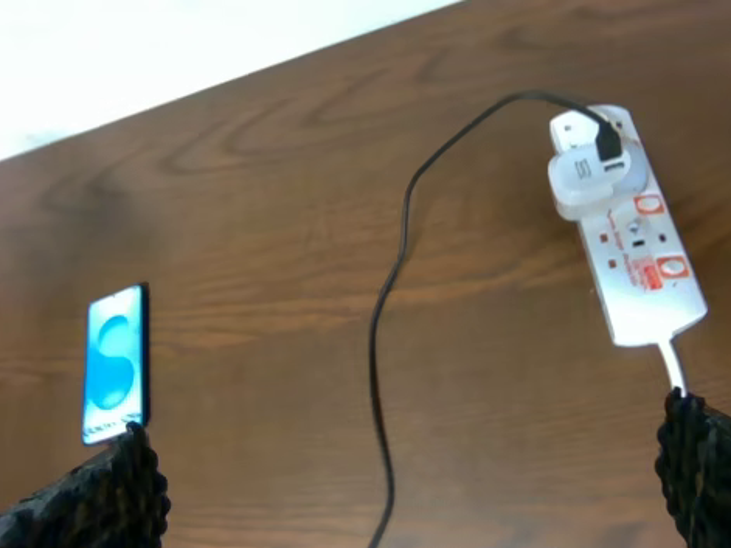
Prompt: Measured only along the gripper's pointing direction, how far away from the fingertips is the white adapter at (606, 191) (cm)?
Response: 28.9 cm

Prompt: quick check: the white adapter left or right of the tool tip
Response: Right

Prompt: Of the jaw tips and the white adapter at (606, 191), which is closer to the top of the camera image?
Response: The white adapter at (606, 191)

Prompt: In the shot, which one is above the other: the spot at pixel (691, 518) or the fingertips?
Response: The fingertips

